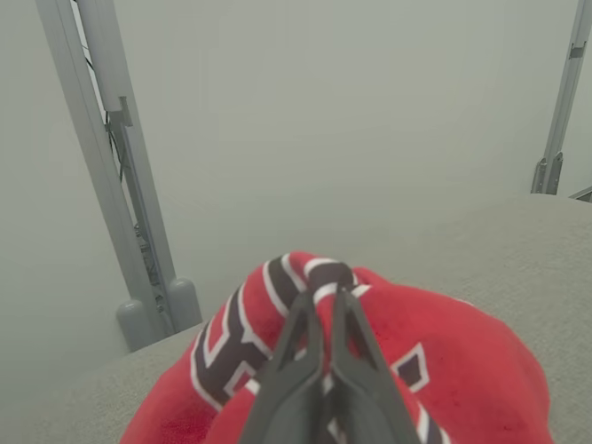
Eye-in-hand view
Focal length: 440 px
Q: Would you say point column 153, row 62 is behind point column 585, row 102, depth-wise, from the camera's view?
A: No
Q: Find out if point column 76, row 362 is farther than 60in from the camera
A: No
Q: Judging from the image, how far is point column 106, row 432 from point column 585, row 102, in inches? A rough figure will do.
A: 47
